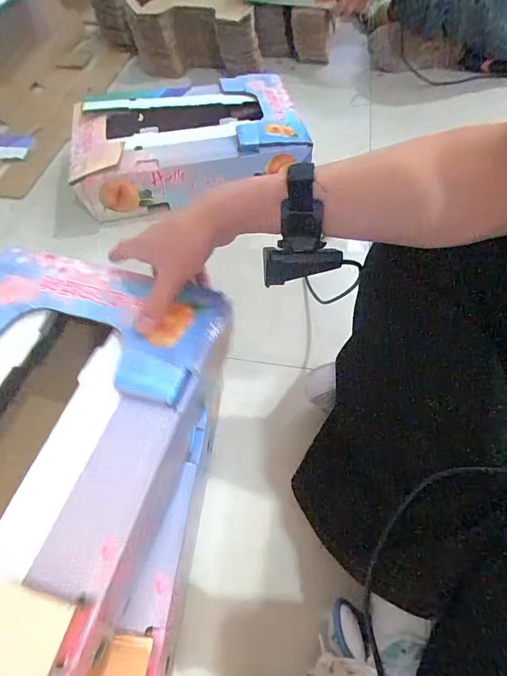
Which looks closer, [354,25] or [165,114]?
[165,114]

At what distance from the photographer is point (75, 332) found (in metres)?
0.434

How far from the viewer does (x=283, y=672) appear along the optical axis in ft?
1.251

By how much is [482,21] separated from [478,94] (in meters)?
0.159

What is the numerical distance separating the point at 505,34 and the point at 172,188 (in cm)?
93.7

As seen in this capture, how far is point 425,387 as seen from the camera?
41.8 cm

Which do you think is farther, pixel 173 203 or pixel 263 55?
pixel 263 55

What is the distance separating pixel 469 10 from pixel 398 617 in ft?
4.069

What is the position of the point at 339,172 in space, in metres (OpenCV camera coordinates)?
(0.070, -0.134, 0.319)

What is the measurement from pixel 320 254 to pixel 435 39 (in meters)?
0.956

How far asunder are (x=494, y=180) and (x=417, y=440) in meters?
0.255

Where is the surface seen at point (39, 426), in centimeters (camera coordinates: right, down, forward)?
(-23.5, 9.8, 43.3)

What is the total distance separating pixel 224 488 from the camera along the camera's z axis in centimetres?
47.3

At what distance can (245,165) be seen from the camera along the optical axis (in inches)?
26.90

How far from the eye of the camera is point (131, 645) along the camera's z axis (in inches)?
12.38

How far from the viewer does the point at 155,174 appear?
0.654 metres

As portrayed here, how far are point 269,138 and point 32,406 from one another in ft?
1.796

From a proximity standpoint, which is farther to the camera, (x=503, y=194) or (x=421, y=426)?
(x=421, y=426)

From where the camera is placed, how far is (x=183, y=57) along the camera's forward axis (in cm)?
92.3

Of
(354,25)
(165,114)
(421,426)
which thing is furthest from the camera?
(354,25)

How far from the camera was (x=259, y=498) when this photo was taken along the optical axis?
0.467 metres

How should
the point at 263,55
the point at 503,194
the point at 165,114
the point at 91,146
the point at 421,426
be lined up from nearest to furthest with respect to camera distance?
1. the point at 503,194
2. the point at 421,426
3. the point at 91,146
4. the point at 165,114
5. the point at 263,55

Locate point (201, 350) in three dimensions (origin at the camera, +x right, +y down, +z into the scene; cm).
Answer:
(-4.7, 1.1, 35.4)
